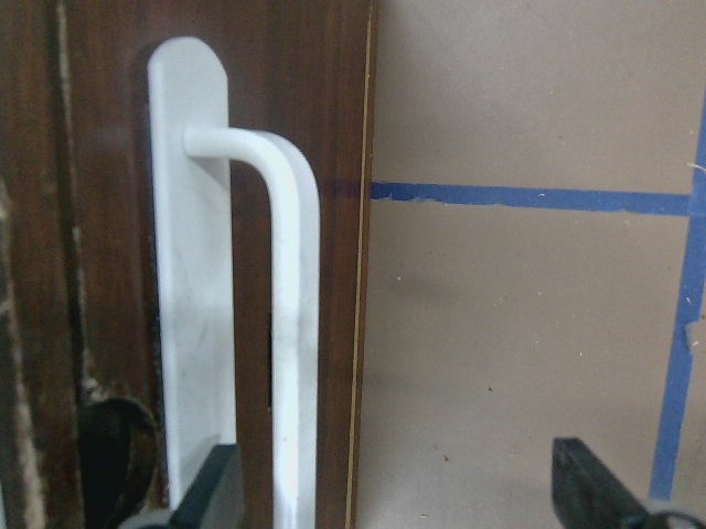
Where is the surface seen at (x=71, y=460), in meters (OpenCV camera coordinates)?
(-0.063, 0.043, 0.110)

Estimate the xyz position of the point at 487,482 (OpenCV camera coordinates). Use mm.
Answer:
(72, 125, 289)

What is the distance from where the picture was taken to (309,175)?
0.418 feet

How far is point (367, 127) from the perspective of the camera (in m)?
0.268

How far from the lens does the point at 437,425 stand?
11.54 inches

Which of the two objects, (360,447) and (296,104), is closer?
(296,104)

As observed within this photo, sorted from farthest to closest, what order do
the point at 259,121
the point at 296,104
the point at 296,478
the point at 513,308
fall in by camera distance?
the point at 513,308, the point at 296,104, the point at 259,121, the point at 296,478

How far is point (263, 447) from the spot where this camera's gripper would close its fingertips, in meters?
0.051

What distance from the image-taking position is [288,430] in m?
0.131

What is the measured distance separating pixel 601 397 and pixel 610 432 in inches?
0.76

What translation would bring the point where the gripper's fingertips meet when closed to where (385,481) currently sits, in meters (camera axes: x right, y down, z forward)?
(0.005, 0.074, 0.151)

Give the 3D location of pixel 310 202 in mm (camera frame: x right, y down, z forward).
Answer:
(-12, -15, 126)

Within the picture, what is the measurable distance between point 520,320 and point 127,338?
0.202m

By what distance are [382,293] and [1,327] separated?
21.2 cm

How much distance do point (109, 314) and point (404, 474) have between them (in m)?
0.238

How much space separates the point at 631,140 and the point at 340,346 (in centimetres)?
17.2

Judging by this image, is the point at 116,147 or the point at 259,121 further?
the point at 259,121

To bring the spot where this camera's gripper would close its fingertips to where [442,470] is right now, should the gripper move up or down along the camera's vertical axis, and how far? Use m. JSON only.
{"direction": "down", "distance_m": 0.062}

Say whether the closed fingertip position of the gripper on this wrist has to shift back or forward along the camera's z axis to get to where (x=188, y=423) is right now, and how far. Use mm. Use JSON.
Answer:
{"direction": "back", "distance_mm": 22}

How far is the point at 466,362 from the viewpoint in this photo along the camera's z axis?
0.281 metres

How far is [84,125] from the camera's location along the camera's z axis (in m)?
0.104

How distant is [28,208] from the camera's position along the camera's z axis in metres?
0.095

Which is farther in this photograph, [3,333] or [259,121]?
[259,121]

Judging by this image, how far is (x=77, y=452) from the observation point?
4.41 inches

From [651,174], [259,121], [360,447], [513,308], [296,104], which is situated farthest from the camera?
[360,447]

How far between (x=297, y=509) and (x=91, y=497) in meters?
0.050

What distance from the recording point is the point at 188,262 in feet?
0.432
